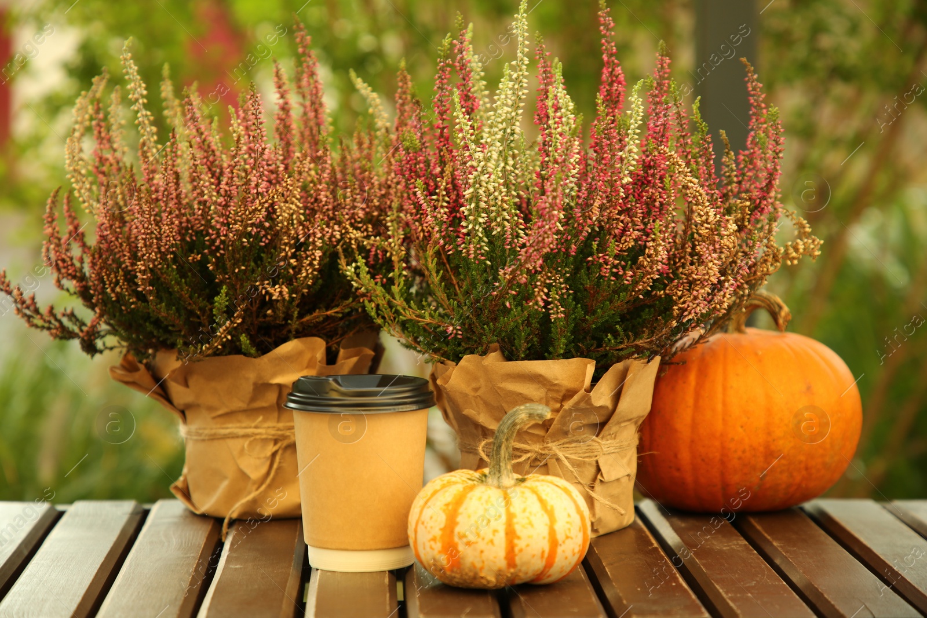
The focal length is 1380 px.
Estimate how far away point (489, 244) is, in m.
0.847
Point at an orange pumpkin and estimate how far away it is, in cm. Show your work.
Pixel: (750, 420)
Edges: (637, 477), (848, 372)
Span in the image = √((848 - 637)² + (477 - 372)²) = 236 px
Real span ≈ 16.1 cm
Distance from the camera = focal length · real span / span in the image = 1380 · 16.1 / 236 = 94.1 cm
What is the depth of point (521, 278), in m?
0.820
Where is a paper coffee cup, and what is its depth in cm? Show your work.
Pixel: (359, 466)
Edges: (355, 570), (362, 375)
Span in the image = √((362 - 355)² + (570 - 375)²) = 195 px
Real span ≈ 11.8 cm
Distance from the camera = focal length · real span / span in the image = 1380 · 11.8 / 195 = 83.5 cm
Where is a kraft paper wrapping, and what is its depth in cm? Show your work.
Pixel: (237, 423)
Edges: (171, 486), (369, 337)
Span in the image = √((369 - 171)² + (486 - 337)²) = 248 px
Real span ≈ 16.5 cm
Distance from the camera = focal length · real span / span in the image = 1380 · 16.5 / 248 = 91.8 cm
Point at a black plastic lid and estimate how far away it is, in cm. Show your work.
Pixel: (360, 395)
Edges: (287, 395), (432, 393)
Span in the image = √((432 - 287)² + (395 - 393)²) = 145 px
Real span ≈ 8.6 cm
Distance from the camera = focal length · real span / span in the image = 1380 · 8.6 / 145 = 81.8 cm
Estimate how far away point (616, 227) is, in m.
0.846
